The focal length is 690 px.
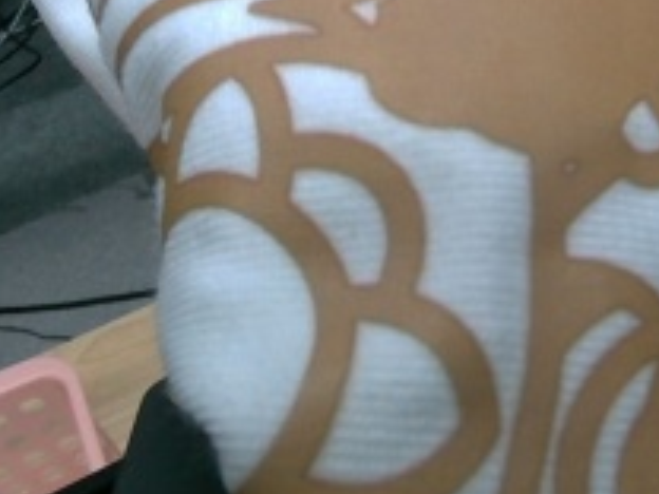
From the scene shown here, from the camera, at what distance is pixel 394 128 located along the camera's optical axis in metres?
0.055

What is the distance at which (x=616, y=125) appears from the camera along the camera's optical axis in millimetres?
55

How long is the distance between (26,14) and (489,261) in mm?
2040

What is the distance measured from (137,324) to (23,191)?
116.4 cm

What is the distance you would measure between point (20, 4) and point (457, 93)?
2.075 metres

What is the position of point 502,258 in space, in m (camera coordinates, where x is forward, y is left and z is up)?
(0.054, -0.014, -0.001)

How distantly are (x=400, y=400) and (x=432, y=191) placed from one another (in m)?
0.017

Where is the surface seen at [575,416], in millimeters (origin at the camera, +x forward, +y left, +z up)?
(54, -20, -14)

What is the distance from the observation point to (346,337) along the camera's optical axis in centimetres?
5.5

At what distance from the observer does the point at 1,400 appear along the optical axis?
275 millimetres

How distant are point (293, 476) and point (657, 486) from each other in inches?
1.24

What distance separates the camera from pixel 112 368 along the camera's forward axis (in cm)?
37.1

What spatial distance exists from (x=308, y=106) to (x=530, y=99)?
0.70 inches

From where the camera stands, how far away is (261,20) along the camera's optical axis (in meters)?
0.059

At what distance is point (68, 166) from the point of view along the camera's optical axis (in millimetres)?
1463

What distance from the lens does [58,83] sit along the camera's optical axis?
1651 millimetres

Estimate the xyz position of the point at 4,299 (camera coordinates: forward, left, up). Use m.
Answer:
(1.261, 0.560, -0.093)

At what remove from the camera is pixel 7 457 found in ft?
0.966
